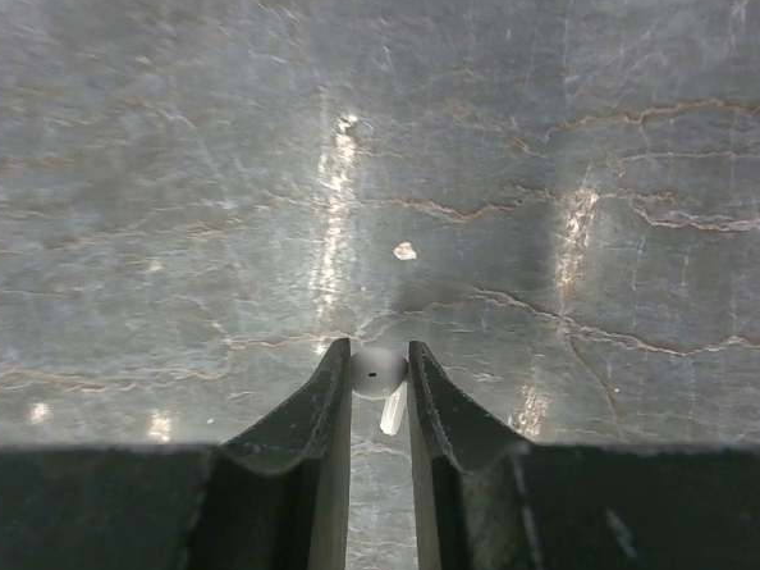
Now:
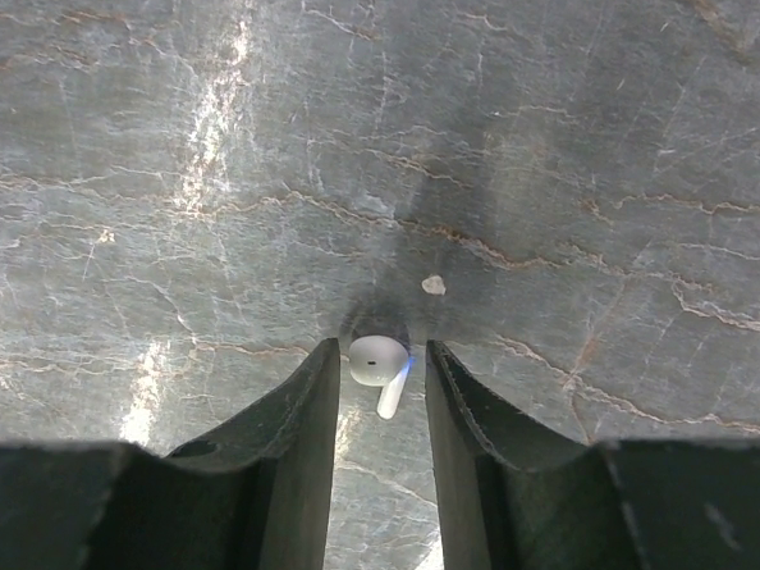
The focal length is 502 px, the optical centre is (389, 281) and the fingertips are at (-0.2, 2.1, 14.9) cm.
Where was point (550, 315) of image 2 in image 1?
[518, 259]
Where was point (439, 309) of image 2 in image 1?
[415, 273]
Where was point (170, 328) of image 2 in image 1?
[210, 334]
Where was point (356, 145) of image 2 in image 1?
[312, 146]
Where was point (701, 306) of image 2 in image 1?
[670, 217]
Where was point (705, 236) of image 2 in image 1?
[643, 145]
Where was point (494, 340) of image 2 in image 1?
[473, 294]
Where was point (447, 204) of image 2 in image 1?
[394, 176]
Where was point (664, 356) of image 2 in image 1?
[651, 279]
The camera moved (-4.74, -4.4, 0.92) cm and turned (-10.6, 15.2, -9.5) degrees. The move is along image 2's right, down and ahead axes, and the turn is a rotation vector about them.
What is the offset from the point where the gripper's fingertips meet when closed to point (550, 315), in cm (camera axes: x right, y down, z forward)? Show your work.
Same point in image 1: (518, 259)
Lens distortion: small
With the camera's turn undone = (518, 259) rotated by (10.6, -15.2, 9.5) degrees = (393, 177)
Parallax in x = 393 - 550 = -157 px
Pixels from centre = 393 - 389 = 4 px
Depth = (focal length * move right - pixels from centre * move ahead) / parallax = (502 * (-4.74) - 4 * 0.92) / (-157) = (-2379.48 - 3.68) / (-157) = -2383.16 / (-157) = 15.2 cm
Right of the camera = (x - centre x) * depth / focal length = (550 - 389) * 15.2 / 502 = 4.9 cm
Down from the camera = (y - centre y) * depth / focal length = (315 - 281) * 15.2 / 502 = 1.0 cm
Offset = (right, down, depth) - fingertips = (4.9, 1.0, 15.2) - (-0.2, 2.1, 14.9) = (5.1, -1.1, 0.3) cm
Would closing now pinch that exact spot? no
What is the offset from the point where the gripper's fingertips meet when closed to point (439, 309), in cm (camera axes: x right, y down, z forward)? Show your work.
Same point in image 1: (415, 273)
Lens distortion: small
With the camera's turn undone = (415, 273) rotated by (10.6, -15.2, 9.5) degrees = (289, 171)
Parallax in x = 289 - 439 = -150 px
Pixels from centre = 289 - 389 = -100 px
Depth = (focal length * move right - pixels from centre * move ahead) / parallax = (502 * (-4.74) - (-100) * 0.92) / (-150) = (-2379.48 - (-92)) / (-150) = -2287.48 / (-150) = 15.2 cm
Right of the camera = (x - centre x) * depth / focal length = (439 - 389) * 15.2 / 502 = 1.5 cm
Down from the camera = (y - centre y) * depth / focal length = (309 - 281) * 15.2 / 502 = 0.8 cm
Offset = (right, down, depth) - fingertips = (1.5, 0.8, 15.2) - (-0.2, 2.1, 14.9) = (1.7, -1.3, 0.3) cm
Would closing now pinch that exact spot? maybe
